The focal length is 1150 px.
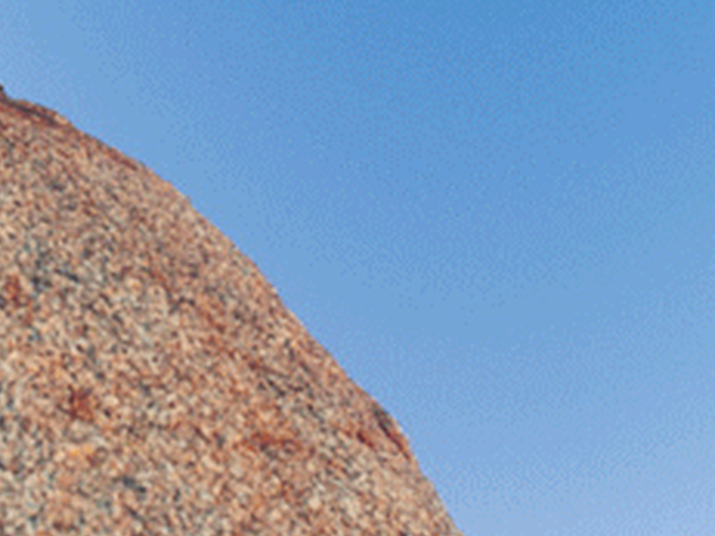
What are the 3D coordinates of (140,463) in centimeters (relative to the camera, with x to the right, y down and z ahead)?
(-109, 98, 577)

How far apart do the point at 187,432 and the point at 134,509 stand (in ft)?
2.09

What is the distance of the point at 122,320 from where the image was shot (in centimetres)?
641

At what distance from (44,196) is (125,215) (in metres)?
0.60

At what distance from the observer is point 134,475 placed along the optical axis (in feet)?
18.7

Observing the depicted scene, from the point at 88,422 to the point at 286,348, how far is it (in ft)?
6.22

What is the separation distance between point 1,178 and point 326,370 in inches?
95.1

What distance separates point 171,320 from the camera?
6700mm

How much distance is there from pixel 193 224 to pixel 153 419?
7.58 ft

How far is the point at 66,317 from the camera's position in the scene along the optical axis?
6.17 meters

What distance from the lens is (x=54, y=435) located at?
558 centimetres

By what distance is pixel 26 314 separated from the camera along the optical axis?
603 cm

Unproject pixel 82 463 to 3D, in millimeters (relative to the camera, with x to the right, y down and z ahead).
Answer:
(-1336, 945, 5554)

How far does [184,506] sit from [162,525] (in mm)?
185

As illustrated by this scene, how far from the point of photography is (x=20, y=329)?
592 cm

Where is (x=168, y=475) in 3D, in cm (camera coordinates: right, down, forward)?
(-96, 105, 583)

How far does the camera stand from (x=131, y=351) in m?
6.27

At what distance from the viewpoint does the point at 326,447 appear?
6767 millimetres
